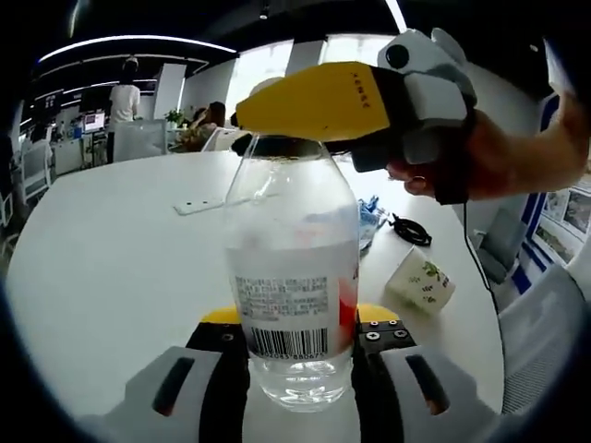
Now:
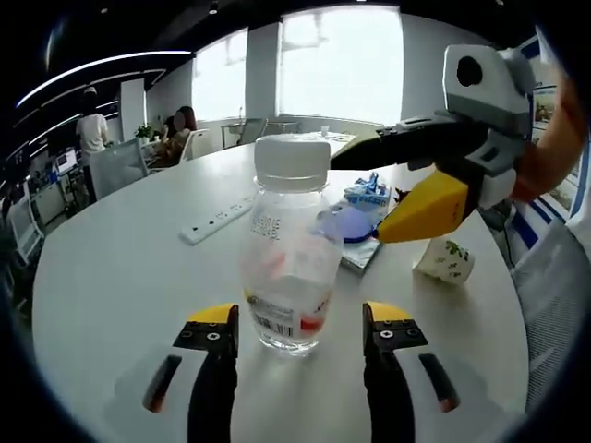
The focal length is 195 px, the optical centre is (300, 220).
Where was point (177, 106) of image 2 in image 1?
[211, 100]
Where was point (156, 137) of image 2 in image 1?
[184, 125]
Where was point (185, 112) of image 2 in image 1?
[216, 107]
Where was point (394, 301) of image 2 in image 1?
hidden
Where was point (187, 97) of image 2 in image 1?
[223, 94]
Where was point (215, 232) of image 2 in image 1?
[208, 209]
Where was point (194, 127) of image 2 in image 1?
[222, 124]
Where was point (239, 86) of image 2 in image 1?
hidden
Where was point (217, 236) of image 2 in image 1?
[209, 214]
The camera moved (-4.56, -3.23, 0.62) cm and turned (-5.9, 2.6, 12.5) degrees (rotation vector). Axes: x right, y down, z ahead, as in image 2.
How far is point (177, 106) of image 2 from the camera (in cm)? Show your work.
In image 1: (211, 100)
Lens distortion: too large to triangulate
Depth by eye ~ 353.1 cm
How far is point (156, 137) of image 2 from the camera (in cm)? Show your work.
In image 1: (184, 125)
Lens distortion: too large to triangulate
Depth by eye ~ 234.0 cm
